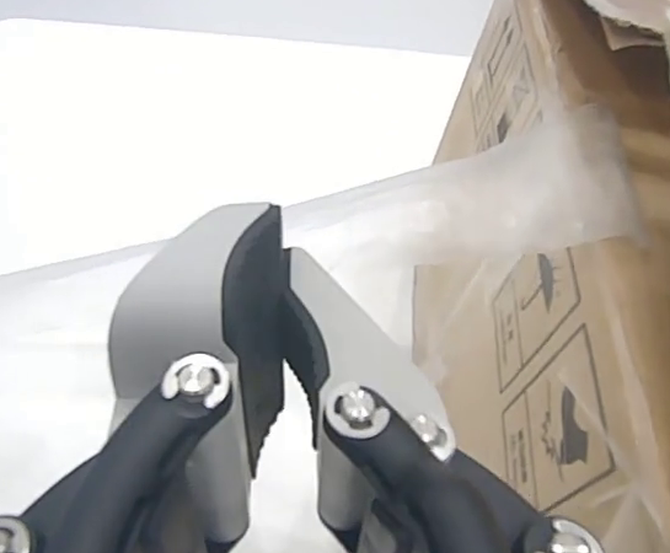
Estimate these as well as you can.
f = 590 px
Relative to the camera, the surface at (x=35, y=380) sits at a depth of 260 millimeters.
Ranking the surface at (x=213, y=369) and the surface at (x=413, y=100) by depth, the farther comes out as the surface at (x=413, y=100).
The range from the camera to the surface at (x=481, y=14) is 1777 millimeters.
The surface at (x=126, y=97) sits 383 millimeters from the camera.
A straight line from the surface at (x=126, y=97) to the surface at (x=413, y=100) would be 202 millimeters long.
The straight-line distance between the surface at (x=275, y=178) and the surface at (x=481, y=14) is 1666 millimeters.
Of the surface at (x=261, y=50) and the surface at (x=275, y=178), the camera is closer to the surface at (x=275, y=178).
